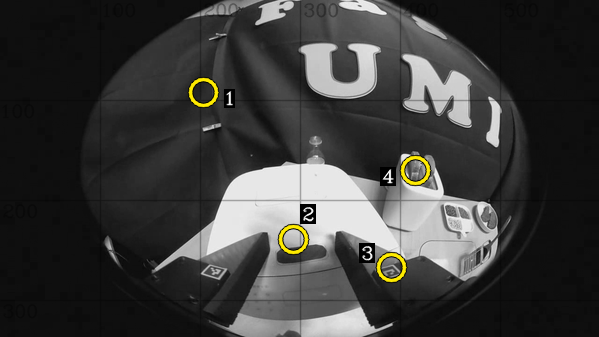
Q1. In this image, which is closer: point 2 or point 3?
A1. point 3

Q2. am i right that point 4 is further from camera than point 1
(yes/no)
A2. no

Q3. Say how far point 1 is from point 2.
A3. 80.3 centimetres

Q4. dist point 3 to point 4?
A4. 31.4 centimetres

